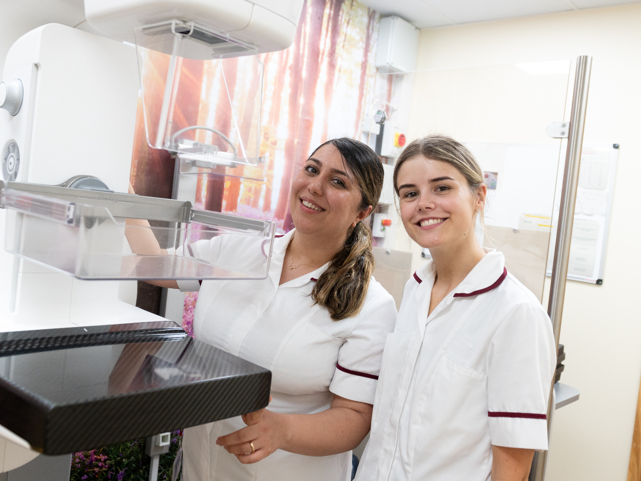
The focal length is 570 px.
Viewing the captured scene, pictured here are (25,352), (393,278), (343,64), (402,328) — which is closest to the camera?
(25,352)

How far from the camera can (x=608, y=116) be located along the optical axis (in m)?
2.83

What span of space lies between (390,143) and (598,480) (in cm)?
194

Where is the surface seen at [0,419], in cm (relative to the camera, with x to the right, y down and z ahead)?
(-35, 20, 64)

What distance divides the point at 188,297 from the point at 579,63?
168 cm

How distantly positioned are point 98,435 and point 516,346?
2.44 ft

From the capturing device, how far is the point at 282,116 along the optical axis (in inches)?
107

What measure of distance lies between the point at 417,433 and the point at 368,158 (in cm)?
66

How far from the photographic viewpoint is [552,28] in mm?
3041

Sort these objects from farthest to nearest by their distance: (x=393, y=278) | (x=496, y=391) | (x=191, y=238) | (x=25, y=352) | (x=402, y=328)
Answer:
(x=393, y=278) > (x=402, y=328) > (x=496, y=391) > (x=191, y=238) > (x=25, y=352)

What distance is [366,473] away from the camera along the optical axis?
1260 millimetres

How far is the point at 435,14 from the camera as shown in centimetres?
323

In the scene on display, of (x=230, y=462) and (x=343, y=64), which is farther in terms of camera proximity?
(x=343, y=64)

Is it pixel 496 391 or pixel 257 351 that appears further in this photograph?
pixel 257 351

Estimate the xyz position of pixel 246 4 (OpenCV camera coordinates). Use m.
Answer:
(-0.10, -0.32, 0.79)

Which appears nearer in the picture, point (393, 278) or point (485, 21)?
point (393, 278)

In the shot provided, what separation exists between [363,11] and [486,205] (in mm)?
1632

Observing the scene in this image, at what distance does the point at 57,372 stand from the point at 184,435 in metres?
0.80

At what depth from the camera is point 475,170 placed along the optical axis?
49.2 inches

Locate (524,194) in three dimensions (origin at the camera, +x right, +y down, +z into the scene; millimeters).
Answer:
(697, -157, 1953)

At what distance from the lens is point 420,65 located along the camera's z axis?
3.51 meters

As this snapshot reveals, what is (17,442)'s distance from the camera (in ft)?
2.03

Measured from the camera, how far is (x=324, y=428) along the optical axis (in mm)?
1183
